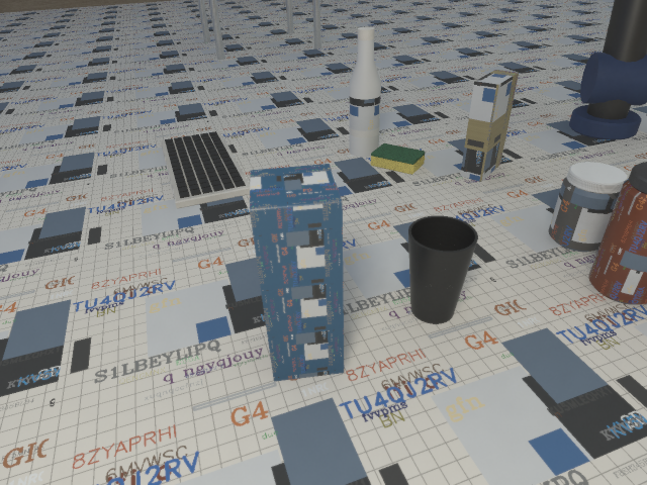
range to the sponge at column 397, row 159: 833mm.
range to the cup at column 439, row 268: 462mm.
range to the keyboard at column 202, row 170: 841mm.
range to the box at column 299, row 268: 382mm.
range to the point at column 403, row 92: 1263mm.
range to the point at column 459, row 289: 492mm.
distance camera to the point at column 298, row 159: 910mm.
